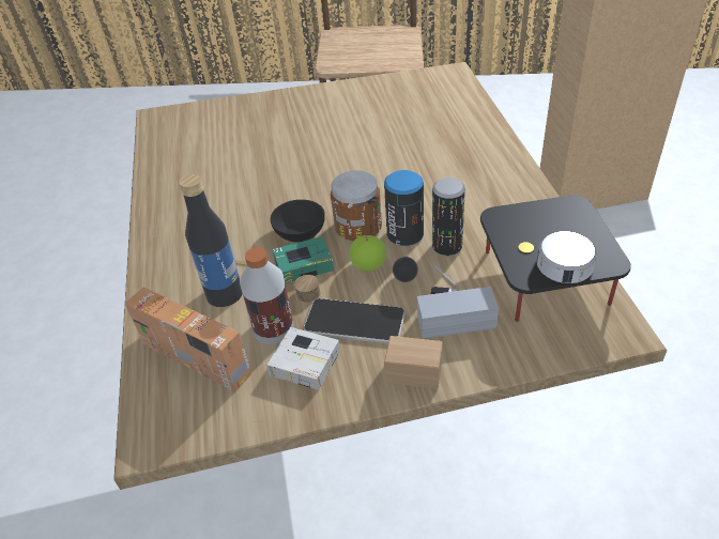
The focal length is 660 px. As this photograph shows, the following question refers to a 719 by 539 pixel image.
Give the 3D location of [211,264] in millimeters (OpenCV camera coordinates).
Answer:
(-225, -7, 1031)

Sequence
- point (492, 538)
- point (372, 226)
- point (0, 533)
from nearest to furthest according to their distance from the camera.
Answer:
point (372, 226) < point (492, 538) < point (0, 533)

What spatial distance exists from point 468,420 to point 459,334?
3.430 feet

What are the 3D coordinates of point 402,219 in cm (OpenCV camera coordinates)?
(7.4, -8.4, 112.5)

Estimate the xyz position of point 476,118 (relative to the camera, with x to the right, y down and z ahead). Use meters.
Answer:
(0.259, -0.336, 1.458)

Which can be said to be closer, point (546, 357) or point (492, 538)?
point (546, 357)

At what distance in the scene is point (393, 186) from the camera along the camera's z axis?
3.599 feet

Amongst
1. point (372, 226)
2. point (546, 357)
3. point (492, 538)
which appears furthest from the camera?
point (492, 538)

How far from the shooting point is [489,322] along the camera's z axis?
3.308 ft

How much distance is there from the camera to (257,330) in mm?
1019

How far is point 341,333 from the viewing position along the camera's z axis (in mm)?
1026

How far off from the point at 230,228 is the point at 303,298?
24.5cm

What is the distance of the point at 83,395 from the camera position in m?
2.17

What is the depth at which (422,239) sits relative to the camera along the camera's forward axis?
1.18 meters

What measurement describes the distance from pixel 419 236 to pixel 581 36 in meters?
1.36

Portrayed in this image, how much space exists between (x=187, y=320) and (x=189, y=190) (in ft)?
0.60

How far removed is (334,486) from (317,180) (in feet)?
3.12

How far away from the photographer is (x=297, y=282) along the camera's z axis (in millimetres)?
1090

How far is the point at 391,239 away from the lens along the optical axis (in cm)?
117.2

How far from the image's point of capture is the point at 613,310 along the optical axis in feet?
3.37

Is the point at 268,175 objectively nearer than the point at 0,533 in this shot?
Yes

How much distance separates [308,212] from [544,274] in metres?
0.46
